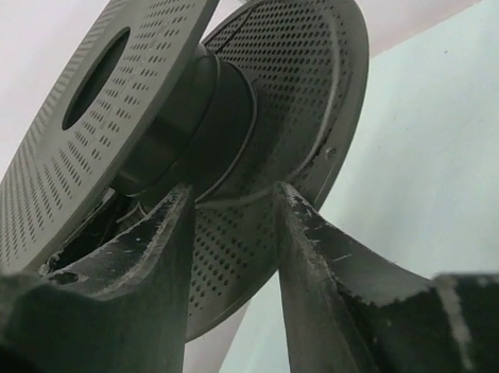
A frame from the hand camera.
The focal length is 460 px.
Along the gripper's pointing direction, how far is the fingertip plane from the grey perforated reel?
1: 105 millimetres
2: 69 millimetres
3: 45 millimetres
3

How far left or right of the fingertips is the grey perforated reel?
left by 4 millimetres

